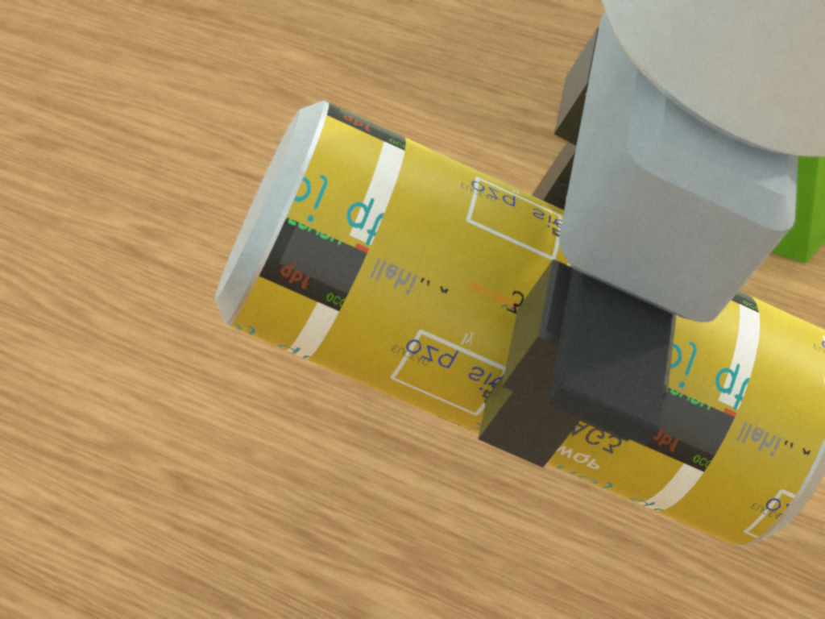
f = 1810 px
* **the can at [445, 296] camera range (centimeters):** 37.2
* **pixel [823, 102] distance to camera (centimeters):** 31.2
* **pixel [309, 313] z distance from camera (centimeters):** 37.4
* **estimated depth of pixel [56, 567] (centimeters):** 181.4
